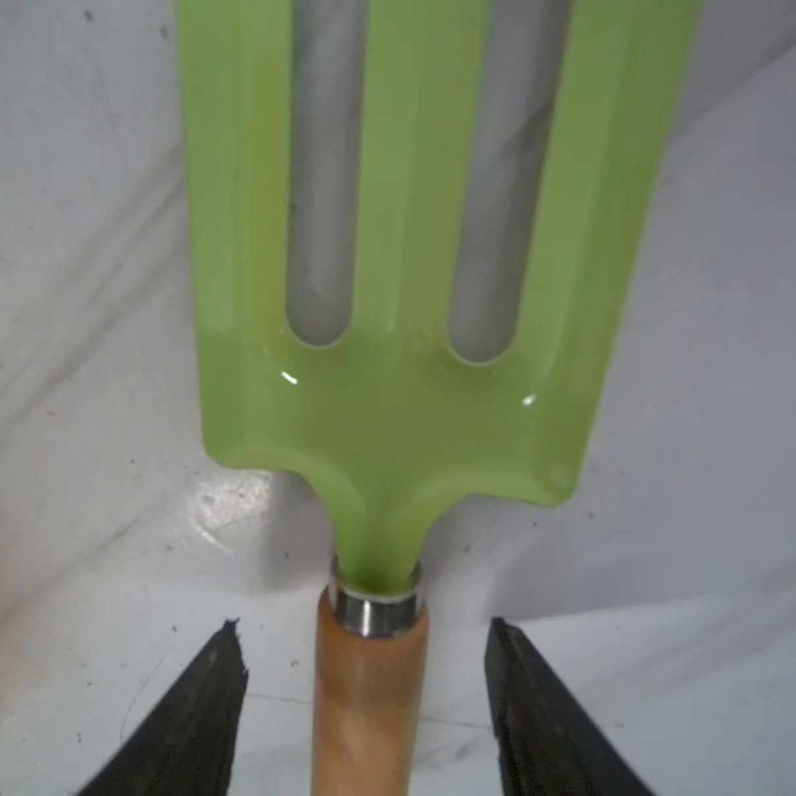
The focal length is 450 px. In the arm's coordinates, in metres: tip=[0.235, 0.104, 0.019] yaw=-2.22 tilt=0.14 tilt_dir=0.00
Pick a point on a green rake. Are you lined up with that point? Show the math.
Green rake: at (389, 426)
Going straight down, the gripper lands at: (374, 652)
Offset right in the image ≈ 0.002 m
Offset up in the image ≈ 0.050 m
Image right, in the arm's axes = (cos(yaw), sin(yaw)) = (cos(-2.22), sin(-2.22)) = (-0.605, -0.797)
Image up, in the arm's axes = (-sin(yaw), cos(yaw)) = (0.797, -0.605)
Move = offset right · image right + offset up · image up = 0.002 · (-0.605, -0.797) + 0.050 · (0.797, -0.605) = (0.039, -0.032) m
Target = tip + move = (0.235, 0.104) + (0.039, -0.032) = (0.274, 0.072) m
Length of the move = √(0.039² + (-0.032)²) = 0.050 m
Lined up (within 0.02 m)? 0.050 ≥ 0.02, so no
